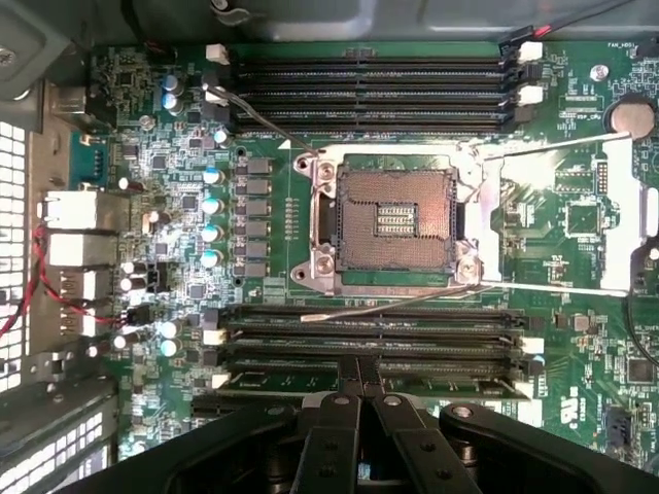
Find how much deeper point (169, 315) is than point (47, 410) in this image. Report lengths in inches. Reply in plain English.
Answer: 1.4 inches.
